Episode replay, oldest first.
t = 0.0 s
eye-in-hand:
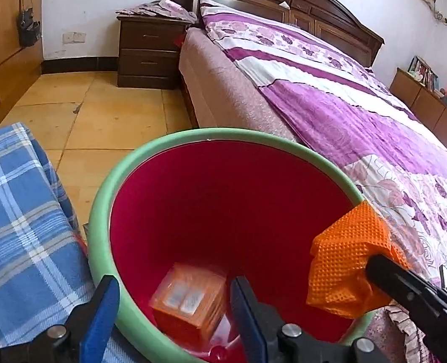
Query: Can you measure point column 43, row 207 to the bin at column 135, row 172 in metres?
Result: About 0.085 metres.
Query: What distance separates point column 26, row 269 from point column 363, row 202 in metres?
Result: About 0.253 metres.
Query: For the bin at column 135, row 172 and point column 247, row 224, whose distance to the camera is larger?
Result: Point column 247, row 224.
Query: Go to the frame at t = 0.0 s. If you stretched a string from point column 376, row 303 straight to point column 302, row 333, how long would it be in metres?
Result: About 0.098 metres.
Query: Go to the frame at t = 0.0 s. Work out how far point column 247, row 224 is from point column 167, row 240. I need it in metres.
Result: About 0.105 metres.
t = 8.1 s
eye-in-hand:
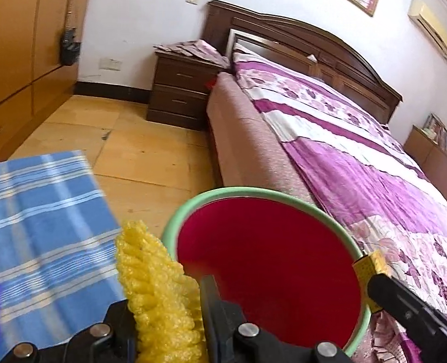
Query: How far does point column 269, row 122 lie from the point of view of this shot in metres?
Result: About 1.026 metres.
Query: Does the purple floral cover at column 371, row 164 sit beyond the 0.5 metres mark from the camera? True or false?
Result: True.
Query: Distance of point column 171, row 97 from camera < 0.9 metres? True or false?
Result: False.
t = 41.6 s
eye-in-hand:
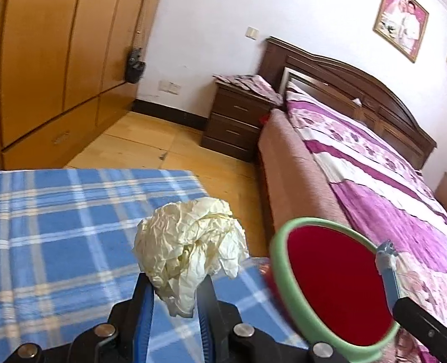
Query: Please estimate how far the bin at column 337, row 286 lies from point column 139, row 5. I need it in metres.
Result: About 1.765 metres.
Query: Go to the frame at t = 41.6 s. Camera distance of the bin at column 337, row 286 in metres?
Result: About 0.439 metres.
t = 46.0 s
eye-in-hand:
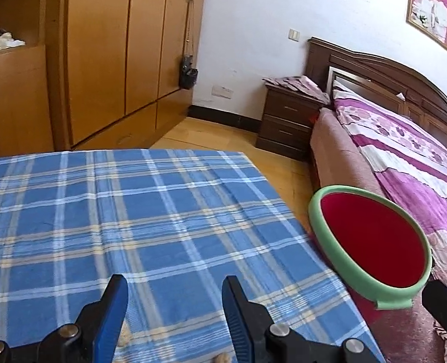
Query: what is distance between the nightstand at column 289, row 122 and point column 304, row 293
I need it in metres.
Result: About 1.760 metres.
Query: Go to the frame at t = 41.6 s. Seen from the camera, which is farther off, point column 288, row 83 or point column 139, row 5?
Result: Point column 288, row 83.
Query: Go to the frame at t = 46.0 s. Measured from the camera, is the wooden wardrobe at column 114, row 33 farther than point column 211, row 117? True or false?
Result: False.
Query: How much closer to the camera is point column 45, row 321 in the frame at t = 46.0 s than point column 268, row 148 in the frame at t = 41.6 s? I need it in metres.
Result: 1.445 metres.
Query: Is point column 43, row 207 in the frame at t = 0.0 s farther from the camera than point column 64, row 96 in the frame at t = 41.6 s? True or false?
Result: False.
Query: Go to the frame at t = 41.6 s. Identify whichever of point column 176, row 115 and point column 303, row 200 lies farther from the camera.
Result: Point column 176, row 115.
